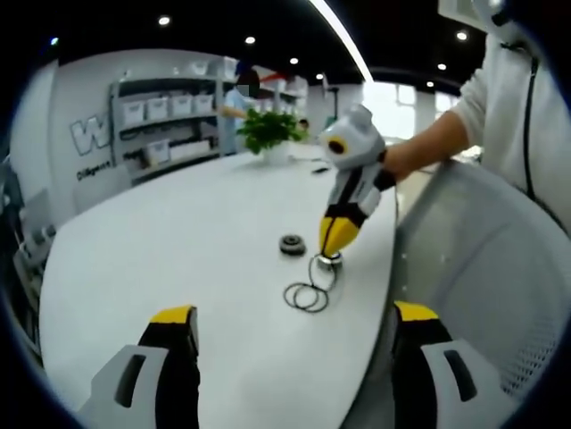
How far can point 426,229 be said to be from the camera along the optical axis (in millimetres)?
280

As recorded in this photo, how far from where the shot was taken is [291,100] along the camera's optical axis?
381.2cm

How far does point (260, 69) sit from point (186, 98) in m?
2.349

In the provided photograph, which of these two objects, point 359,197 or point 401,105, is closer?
point 359,197

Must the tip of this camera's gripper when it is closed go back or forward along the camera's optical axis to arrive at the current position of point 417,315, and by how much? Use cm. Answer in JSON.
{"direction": "back", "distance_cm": 3.7}

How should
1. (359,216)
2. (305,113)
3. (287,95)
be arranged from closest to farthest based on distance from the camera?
(359,216) → (287,95) → (305,113)

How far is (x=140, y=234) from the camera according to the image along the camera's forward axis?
0.353 m

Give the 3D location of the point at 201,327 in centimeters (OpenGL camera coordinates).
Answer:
(-10.3, -12.6, -17.6)

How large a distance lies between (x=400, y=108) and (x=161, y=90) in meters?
5.232

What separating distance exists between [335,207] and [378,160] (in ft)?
0.288

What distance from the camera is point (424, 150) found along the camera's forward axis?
0.788 feet

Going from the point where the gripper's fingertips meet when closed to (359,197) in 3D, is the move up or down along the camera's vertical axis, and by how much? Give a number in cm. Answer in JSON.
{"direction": "up", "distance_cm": 8.4}

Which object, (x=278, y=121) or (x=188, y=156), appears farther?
(x=188, y=156)

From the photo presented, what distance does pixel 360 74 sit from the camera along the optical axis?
389.0 cm

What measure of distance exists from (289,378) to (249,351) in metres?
0.050

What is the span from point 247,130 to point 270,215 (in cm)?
60.4

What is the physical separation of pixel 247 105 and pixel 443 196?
71.55 inches

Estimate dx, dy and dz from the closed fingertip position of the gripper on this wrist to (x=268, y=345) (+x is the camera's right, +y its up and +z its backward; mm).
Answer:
(-26, -73, -49)

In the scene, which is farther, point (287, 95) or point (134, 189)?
point (287, 95)

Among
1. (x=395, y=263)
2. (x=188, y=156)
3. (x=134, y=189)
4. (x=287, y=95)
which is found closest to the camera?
(x=395, y=263)

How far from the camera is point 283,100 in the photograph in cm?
359.6

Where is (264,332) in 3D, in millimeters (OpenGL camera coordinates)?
(-28, -124, -179)

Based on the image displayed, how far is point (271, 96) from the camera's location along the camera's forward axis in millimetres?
3303

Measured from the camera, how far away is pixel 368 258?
0.288 meters

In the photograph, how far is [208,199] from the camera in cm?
53.6

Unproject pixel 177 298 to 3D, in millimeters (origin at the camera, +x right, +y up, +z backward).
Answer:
(-156, -110, -210)

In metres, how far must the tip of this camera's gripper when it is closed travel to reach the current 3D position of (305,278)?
0.144
